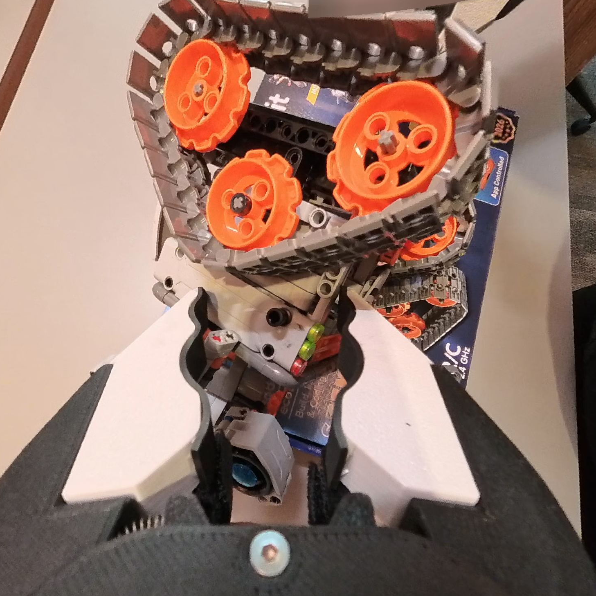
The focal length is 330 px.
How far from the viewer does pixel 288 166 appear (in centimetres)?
11.1

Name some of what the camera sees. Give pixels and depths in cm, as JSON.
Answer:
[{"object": "pale worktop", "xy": [29, 272], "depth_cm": 28.7}, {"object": "brick-built tracked vehicle", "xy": [305, 153], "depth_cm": 12.6}]

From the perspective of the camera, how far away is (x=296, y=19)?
0.104 m

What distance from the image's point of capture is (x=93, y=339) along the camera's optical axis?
27.6cm

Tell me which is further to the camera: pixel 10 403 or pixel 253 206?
pixel 10 403

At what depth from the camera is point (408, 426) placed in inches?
2.89

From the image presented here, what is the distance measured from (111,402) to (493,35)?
0.543 metres

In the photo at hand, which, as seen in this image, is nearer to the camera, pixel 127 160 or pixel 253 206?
pixel 253 206

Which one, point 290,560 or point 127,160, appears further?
point 127,160

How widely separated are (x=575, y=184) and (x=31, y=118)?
6.480ft

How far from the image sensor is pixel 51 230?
0.989 feet

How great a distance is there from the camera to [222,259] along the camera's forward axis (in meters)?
0.116

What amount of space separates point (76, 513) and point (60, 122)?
413mm

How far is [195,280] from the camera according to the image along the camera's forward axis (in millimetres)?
140

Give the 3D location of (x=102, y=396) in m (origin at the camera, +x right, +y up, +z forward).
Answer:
(-0.048, -0.024, 0.075)

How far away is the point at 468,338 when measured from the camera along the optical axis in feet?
0.818

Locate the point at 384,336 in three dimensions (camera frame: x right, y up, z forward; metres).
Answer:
(0.026, -0.012, 0.103)

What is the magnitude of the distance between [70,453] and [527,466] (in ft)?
0.302
